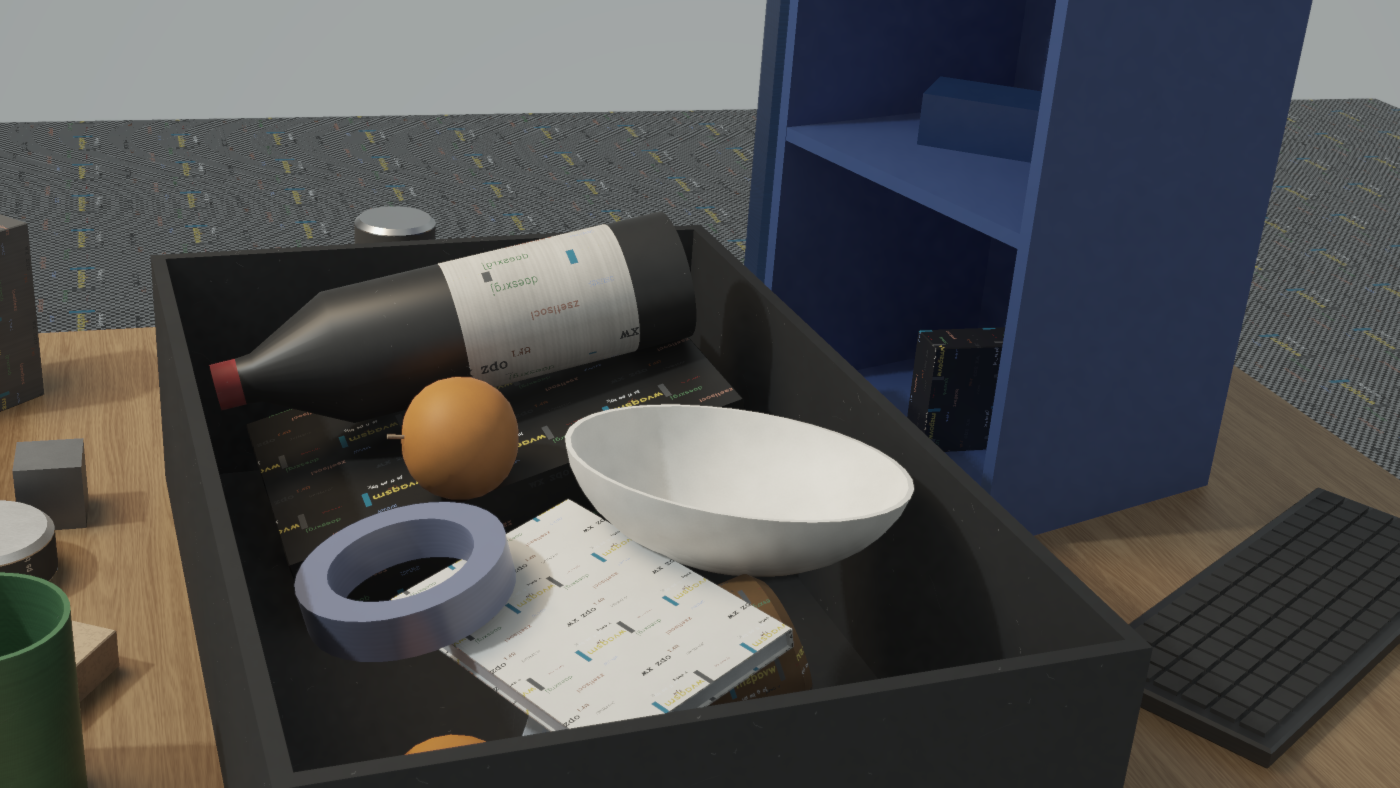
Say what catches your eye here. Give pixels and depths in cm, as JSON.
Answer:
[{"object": "bottle", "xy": [473, 322], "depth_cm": 108.8}, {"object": "block", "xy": [53, 480], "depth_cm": 113.7}]

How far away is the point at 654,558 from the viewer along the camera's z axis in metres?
0.889

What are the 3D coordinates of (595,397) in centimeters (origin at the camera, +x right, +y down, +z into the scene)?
(-6.9, 0.2, 113.2)

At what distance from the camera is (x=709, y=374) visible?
3.705 ft

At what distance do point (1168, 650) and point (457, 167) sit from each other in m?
4.173

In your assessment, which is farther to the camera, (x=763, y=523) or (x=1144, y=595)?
(x=1144, y=595)

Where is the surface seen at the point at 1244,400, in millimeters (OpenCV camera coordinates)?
(476, 6, 1494)

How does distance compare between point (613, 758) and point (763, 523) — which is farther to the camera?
point (763, 523)

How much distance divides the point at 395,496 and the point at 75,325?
9.780 ft

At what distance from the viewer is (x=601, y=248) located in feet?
3.670

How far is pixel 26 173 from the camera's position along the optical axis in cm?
471.9

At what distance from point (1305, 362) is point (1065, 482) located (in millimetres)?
3108

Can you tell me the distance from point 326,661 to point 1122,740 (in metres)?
0.477

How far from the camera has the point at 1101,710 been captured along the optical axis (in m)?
0.798

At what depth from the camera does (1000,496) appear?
3.948 feet

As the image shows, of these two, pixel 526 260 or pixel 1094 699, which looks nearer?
pixel 1094 699

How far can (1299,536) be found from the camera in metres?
1.239

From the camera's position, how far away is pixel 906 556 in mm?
1002
